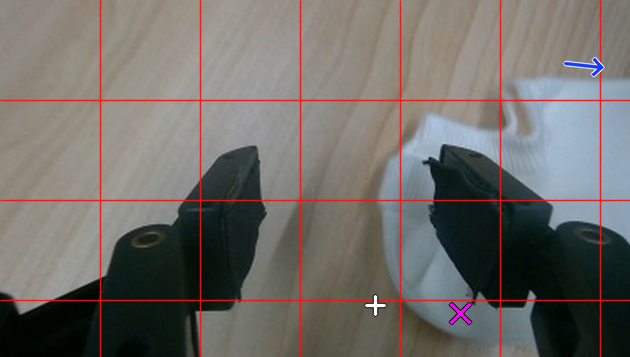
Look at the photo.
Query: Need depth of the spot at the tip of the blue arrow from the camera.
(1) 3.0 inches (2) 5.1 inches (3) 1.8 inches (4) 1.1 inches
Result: 2
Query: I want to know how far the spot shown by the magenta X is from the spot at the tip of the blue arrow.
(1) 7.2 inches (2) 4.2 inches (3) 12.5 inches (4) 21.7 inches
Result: 2
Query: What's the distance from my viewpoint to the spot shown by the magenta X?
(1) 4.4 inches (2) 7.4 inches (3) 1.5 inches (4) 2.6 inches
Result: 1
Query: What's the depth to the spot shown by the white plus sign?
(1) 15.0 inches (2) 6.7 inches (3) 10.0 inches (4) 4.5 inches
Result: 4
